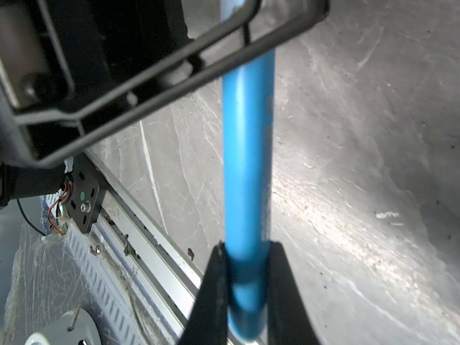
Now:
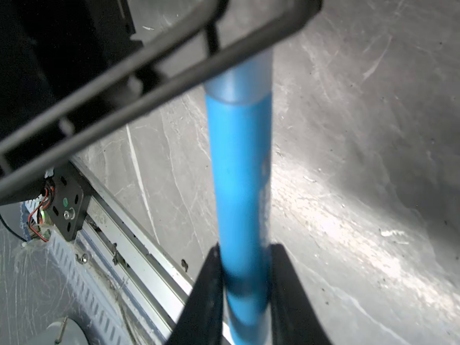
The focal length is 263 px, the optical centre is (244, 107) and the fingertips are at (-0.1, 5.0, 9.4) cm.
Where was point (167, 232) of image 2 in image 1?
[175, 223]
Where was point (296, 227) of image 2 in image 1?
[296, 213]
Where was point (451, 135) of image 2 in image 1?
[441, 117]
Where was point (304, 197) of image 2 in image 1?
[302, 183]
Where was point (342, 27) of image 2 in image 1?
[338, 21]
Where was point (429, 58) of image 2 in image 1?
[418, 46]
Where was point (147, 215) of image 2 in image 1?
[157, 206]
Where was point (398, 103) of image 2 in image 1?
[390, 90]
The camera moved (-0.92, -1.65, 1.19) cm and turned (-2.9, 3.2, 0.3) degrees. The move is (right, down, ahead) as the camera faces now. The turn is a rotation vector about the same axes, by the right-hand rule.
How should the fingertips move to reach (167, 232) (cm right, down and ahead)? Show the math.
In image 1: (175, 223)
Lens distortion: small
Without the rotation = (175, 223) rotated by (2.9, -3.2, -0.3) degrees = (161, 210)
Shift in y = 210 - 232 = -22 px
Pixels from centre = 210 - 107 = 103 px
Depth = (focal length * move down - pixels from centre * move ahead) / shift = (263 * (-1.65) - 103 * 1.19) / (-22) = (-433.95 - 122.57) / (-22) = -556.52 / (-22) = 25.3 cm
Right of the camera ≈ -7.5 cm
Down from the camera ≈ 11.3 cm
Offset = (right, down, depth) - fingertips = (-7.5, 11.3, 25.3) - (-0.1, 5.0, 9.4) = (-7.4, 6.3, 15.9) cm
Is that point where the fingertips would close? no
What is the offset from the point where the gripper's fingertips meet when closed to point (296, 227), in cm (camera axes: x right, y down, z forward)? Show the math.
In image 1: (296, 213)
Lens distortion: small
Without the rotation = (296, 213) rotated by (2.9, -3.2, -0.3) degrees = (281, 197)
Shift in y = 197 - 227 = -30 px
Pixels from centre = 197 - 107 = 90 px
Depth = (focal length * move down - pixels from centre * move ahead) / shift = (263 * (-1.65) - 90 * 1.19) / (-30) = (-433.95 - 107.1) / (-30) = -541.05 / (-30) = 18.0 cm
Right of the camera ≈ 3.5 cm
Down from the camera ≈ 7.7 cm
Offset = (right, down, depth) - fingertips = (3.5, 7.7, 18.0) - (-0.1, 5.0, 9.4) = (3.6, 2.7, 8.6) cm
Is that point where the fingertips would close? no
